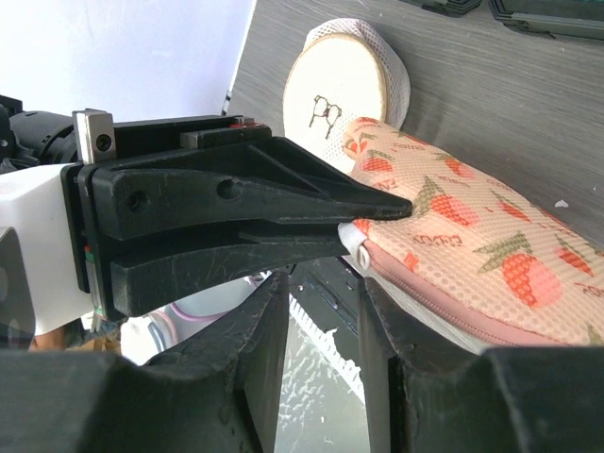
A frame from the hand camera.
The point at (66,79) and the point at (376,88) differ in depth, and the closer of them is the point at (376,88).
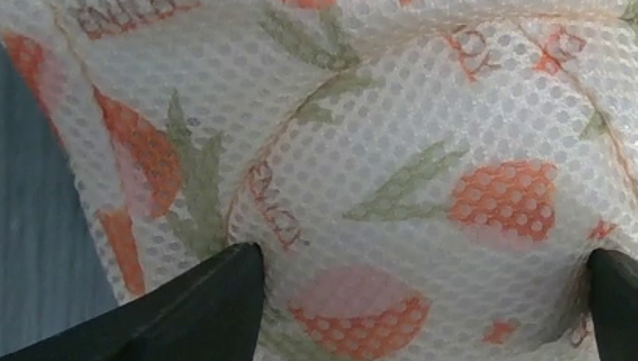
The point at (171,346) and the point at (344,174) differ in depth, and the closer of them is the point at (171,346).
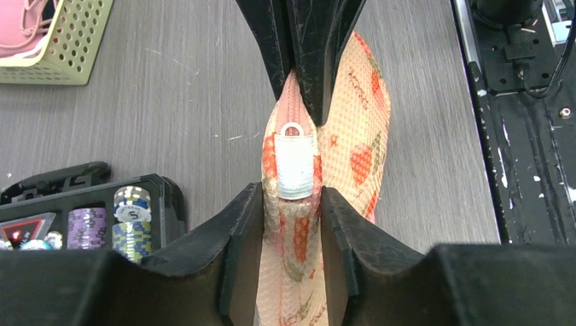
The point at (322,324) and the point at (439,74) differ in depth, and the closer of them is the point at (322,324).
